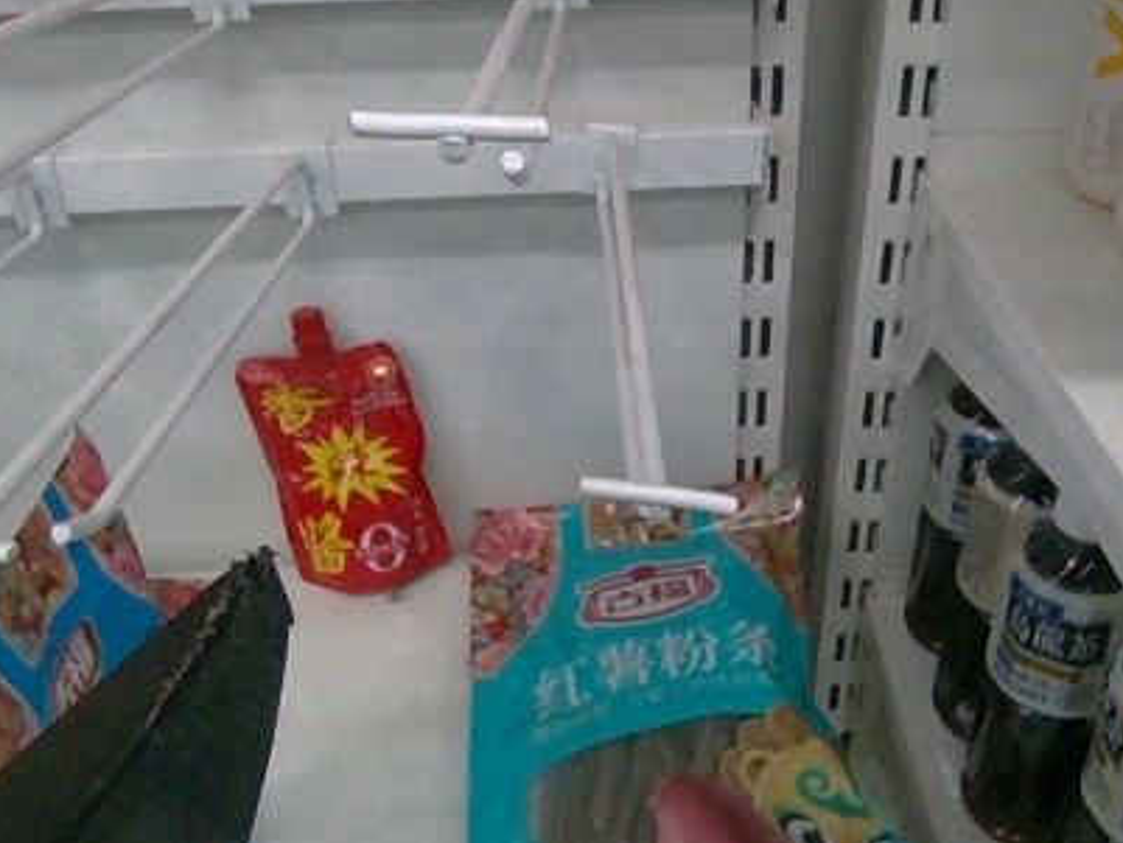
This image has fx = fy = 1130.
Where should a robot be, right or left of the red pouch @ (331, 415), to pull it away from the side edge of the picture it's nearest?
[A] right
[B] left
A

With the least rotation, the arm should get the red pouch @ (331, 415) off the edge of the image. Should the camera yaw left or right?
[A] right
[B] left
A

